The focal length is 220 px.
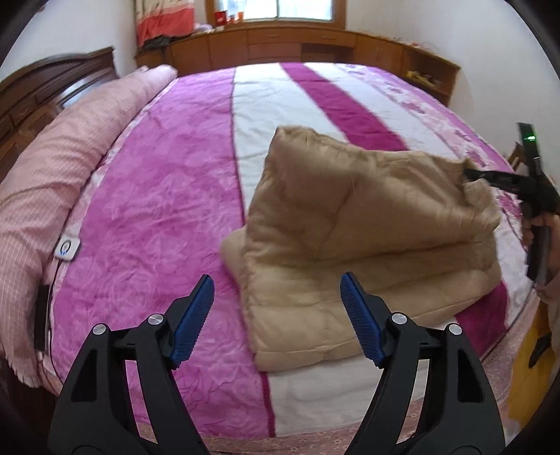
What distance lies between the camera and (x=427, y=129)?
1.861 ft

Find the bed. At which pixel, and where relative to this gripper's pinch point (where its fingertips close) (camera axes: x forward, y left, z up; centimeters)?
(168, 182), offset (29.8, 24.4, 12.8)

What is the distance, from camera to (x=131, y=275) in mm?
293

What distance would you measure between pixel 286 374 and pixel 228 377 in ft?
0.229

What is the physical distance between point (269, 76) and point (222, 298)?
1105 mm

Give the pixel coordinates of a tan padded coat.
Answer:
(368, 238)

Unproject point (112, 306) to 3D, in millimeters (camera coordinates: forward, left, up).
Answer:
(251, 268, -135)

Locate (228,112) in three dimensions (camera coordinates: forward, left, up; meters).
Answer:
(0.630, 0.163, 0.372)

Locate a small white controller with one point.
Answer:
[67,247]

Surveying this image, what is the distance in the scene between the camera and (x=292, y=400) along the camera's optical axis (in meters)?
0.182

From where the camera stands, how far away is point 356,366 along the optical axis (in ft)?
0.661

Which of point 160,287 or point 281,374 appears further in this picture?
point 160,287

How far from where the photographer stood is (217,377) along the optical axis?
0.656 feet

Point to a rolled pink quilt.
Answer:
[56, 168]

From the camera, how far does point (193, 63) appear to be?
1539mm

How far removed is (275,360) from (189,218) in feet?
0.918

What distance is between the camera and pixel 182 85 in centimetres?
99.1

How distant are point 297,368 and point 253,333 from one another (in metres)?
0.073

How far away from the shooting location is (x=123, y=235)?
345 millimetres

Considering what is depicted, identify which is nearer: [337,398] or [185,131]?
[337,398]

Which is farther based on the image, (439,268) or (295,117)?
(295,117)
